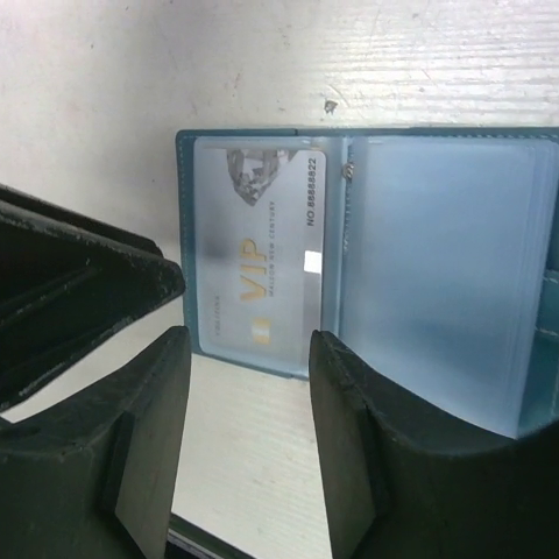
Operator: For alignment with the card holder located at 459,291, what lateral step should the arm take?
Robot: Probably 6.6 cm right.
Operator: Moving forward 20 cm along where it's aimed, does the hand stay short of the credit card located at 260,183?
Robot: no
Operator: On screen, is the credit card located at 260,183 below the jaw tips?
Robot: No.
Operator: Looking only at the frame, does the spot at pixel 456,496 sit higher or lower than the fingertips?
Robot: The spot at pixel 456,496 is lower in the frame.
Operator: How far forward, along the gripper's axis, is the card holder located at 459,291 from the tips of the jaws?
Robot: Looks like 1.6 cm.
